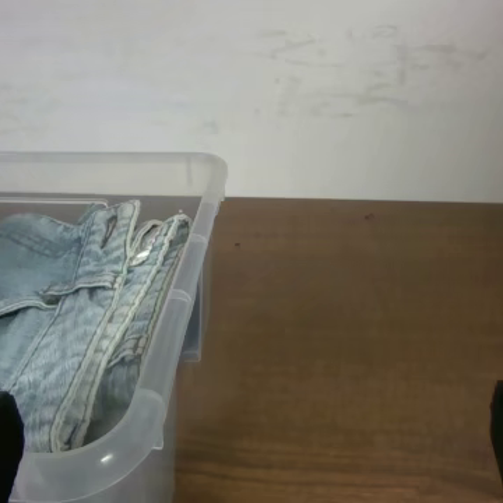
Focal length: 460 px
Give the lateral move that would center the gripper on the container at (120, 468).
Left: 3.2 centimetres

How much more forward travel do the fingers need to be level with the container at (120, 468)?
Roughly 1.7 centimetres

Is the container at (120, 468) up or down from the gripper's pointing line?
Down

